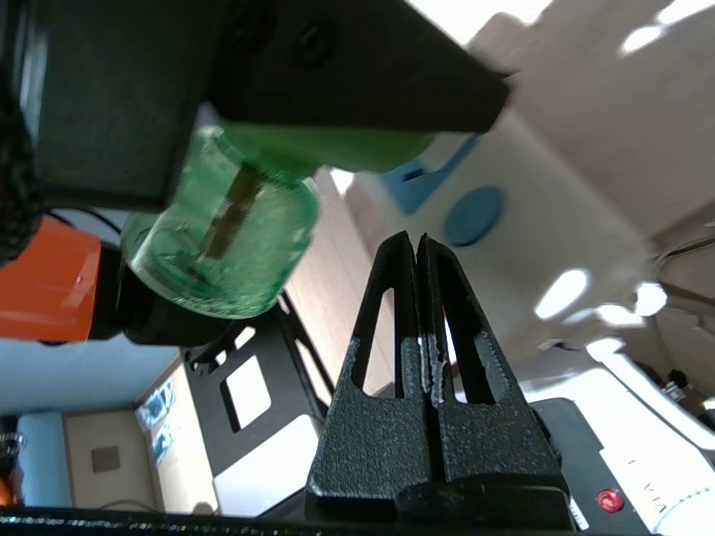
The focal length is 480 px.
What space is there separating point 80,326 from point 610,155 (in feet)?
1.239

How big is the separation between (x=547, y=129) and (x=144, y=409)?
5.887 ft

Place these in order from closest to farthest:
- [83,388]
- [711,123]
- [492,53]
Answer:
[711,123]
[492,53]
[83,388]

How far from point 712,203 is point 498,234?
2.18 inches

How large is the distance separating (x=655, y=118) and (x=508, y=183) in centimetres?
4.4

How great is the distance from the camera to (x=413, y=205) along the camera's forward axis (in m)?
0.179

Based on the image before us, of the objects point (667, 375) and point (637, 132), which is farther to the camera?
point (667, 375)

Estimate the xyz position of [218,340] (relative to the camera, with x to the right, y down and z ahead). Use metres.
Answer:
(-0.140, 0.073, 0.492)

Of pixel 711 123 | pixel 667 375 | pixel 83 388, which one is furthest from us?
pixel 83 388

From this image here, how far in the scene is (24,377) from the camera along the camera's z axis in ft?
4.408

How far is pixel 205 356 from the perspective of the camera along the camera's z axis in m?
0.506

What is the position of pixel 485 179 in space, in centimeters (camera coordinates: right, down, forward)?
(4.3, -3.0, 16.0)

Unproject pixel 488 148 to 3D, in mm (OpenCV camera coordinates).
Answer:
(45, -40, 162)

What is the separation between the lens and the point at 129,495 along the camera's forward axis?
1497 mm

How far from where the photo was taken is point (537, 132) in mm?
153

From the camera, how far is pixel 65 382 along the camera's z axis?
1.430m

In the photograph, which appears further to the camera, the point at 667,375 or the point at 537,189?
the point at 667,375

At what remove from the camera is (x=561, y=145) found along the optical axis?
148mm

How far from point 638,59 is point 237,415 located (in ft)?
1.410

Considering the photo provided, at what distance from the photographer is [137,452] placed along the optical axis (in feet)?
5.229

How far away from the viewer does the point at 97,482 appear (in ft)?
4.852

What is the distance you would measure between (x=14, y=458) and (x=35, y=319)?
1.421 meters

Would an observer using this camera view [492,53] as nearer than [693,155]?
No
